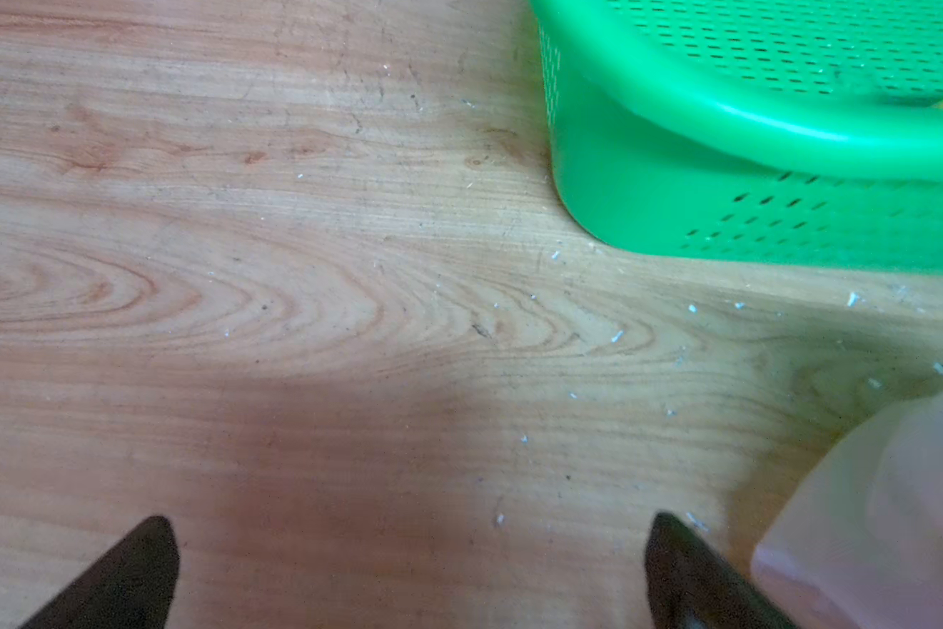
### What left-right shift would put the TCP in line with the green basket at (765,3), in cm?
Right by 20.0 cm.

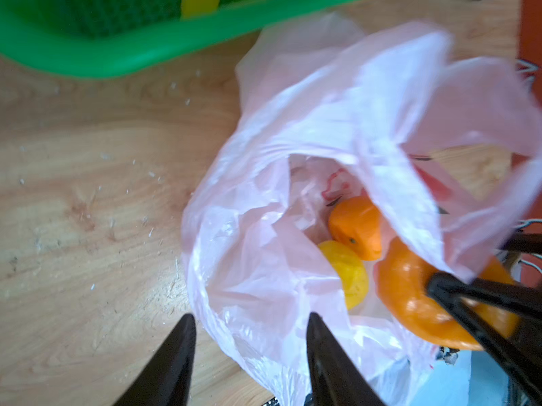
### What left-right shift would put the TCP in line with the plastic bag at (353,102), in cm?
Right by 4.7 cm.

